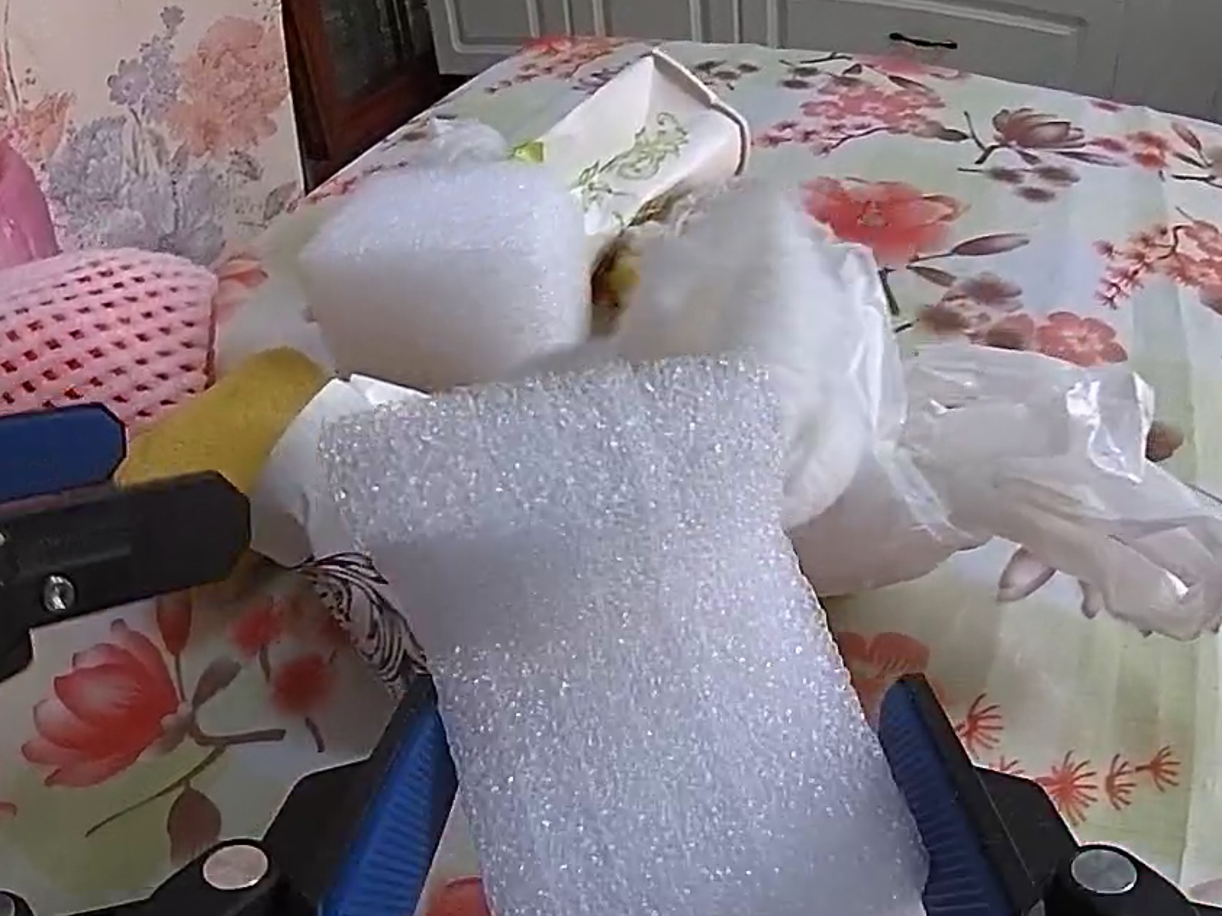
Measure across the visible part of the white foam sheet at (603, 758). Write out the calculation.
True size ≈ 5.0 cm
Endpoints: (461, 805), (847, 679)
Size in pixels = √((847 - 461)² + (805 - 679)²) = 406 px
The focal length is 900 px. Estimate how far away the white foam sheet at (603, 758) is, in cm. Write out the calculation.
Depth = focal length × true size / size in pixels = 900 × 5.0 / 406 = 11.1 cm
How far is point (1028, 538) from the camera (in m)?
0.158
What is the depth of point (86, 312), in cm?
22.8
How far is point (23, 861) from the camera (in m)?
0.165
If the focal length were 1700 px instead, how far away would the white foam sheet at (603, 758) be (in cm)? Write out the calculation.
Depth = focal length × true size / size in pixels = 1700 × 5.0 / 406 = 20.9 cm
